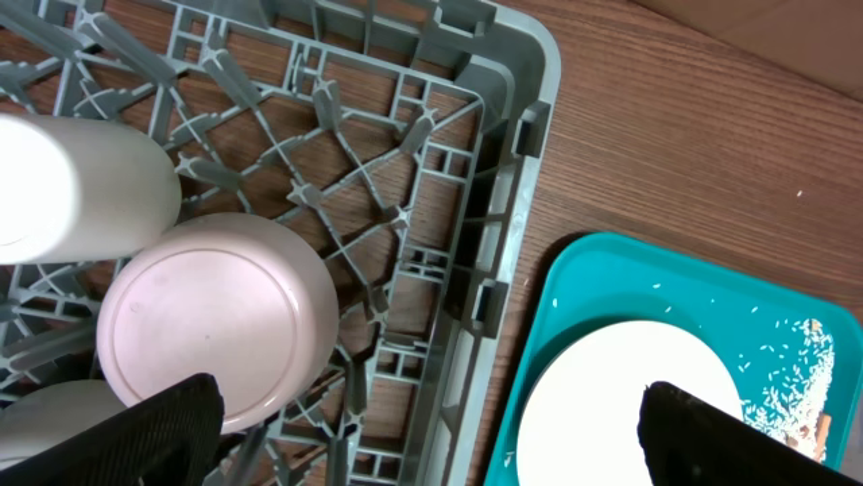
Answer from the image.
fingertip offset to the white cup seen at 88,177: left: 14 cm; up: 2 cm; forward: 10 cm
